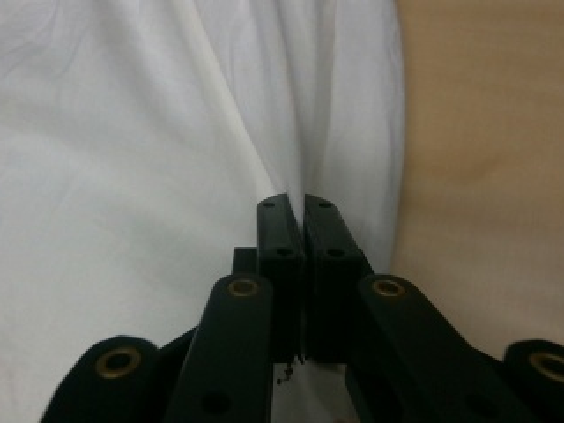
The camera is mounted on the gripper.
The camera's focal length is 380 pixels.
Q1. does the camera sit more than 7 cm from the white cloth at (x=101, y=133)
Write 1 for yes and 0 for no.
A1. 1

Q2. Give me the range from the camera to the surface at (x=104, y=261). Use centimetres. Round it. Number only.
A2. 14

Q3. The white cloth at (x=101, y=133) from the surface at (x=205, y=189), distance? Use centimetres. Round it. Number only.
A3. 6

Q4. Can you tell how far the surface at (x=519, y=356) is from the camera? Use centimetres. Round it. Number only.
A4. 6

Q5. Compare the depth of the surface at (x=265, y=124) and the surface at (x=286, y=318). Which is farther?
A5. surface at (x=265, y=124)

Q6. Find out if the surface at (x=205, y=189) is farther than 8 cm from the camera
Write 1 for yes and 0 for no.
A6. 1

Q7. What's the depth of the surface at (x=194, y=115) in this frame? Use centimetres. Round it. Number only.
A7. 16

